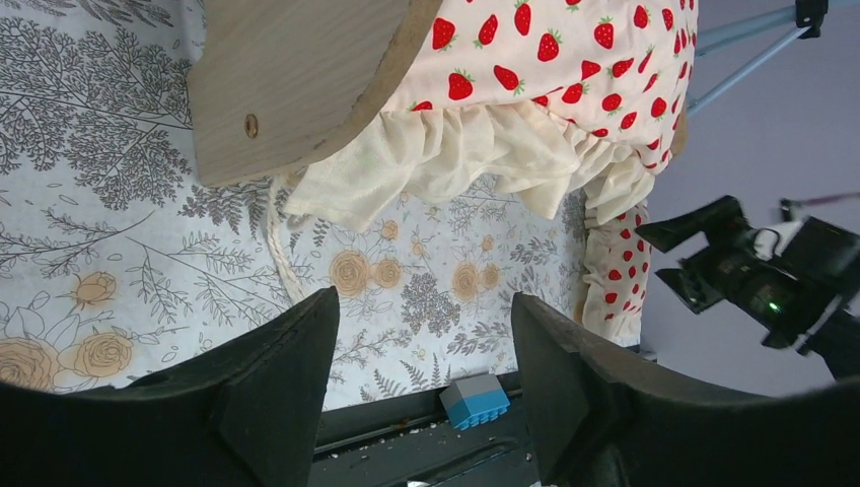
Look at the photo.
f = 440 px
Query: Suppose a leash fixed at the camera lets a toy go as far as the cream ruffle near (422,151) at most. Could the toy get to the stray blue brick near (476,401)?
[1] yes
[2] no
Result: [2]
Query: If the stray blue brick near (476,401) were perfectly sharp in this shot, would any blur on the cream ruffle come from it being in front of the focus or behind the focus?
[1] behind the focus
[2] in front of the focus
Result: [2]
